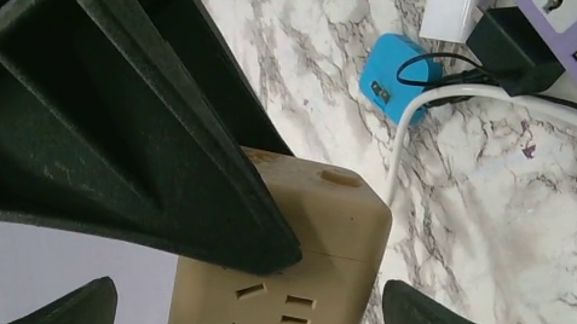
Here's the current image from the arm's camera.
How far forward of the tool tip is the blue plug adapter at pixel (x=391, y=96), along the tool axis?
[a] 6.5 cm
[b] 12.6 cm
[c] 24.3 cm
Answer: c
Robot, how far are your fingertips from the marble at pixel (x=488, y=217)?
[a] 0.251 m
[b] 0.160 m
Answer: a
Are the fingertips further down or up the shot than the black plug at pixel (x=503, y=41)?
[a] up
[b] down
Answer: b
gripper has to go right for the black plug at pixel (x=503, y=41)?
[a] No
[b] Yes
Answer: b
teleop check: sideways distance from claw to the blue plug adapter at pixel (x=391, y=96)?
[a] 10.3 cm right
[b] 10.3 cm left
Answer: a
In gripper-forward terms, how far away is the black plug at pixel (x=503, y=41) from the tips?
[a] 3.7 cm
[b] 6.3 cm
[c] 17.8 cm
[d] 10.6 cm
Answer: c
